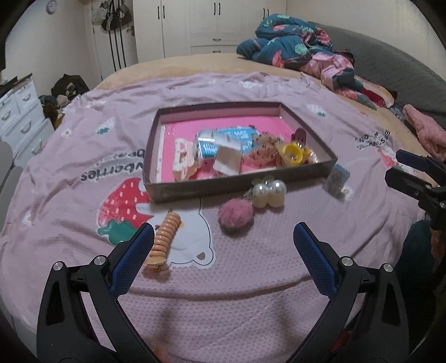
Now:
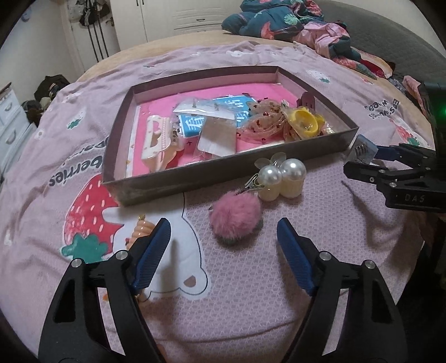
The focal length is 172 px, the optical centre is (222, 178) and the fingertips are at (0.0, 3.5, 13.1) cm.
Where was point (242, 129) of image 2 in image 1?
[246, 156]
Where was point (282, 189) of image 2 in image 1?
[269, 200]
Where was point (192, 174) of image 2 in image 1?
[208, 185]
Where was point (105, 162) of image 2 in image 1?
[144, 169]
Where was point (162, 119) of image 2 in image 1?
[187, 143]
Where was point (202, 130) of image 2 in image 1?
[216, 155]
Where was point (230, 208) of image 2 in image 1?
[233, 207]
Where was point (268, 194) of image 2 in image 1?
[259, 202]
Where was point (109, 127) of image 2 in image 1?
[140, 141]
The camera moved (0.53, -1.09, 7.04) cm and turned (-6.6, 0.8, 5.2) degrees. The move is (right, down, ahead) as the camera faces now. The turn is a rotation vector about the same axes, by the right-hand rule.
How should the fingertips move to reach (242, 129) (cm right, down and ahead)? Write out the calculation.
Match in image 1: (246, 156)
Lens distortion: small
Without the rotation = (246, 156) rotated by (6.6, -0.8, -5.2) degrees = (241, 134)
Shift in y = 134 − 129 = 5 px, too small to triangulate
Depth by eye ≈ 19.9 cm
Right of the camera ≈ 2.4 cm
Down from the camera ≈ -5.8 cm
From the fingertips = (right, down, depth) − fingertips = (2.4, -5.8, 19.9) − (0.0, 3.5, 13.1) = (2.4, -9.3, 6.8) cm
Is that point where the fingertips would close? no
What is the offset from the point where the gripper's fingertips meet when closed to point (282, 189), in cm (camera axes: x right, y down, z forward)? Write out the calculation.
Match in image 1: (269, 200)
Lens distortion: too large to triangulate
Depth by eye ≈ 13.9 cm
Right of the camera ≈ 5.0 cm
Down from the camera ≈ 0.9 cm
From the fingertips = (right, down, depth) − fingertips = (5.0, 0.9, 13.9) − (0.0, 3.5, 13.1) = (5.0, -2.6, 0.8) cm
Is that point where the fingertips would close? no
